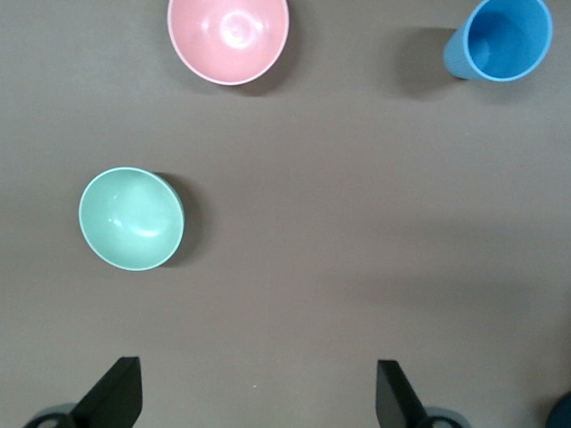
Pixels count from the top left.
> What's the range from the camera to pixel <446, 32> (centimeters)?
48.4 centimeters
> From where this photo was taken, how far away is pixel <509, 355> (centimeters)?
57.1 centimeters
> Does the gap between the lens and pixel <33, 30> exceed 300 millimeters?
yes
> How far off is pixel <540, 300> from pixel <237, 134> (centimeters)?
47.7 centimeters
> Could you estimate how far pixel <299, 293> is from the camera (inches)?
22.4 inches
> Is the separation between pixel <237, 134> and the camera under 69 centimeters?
yes
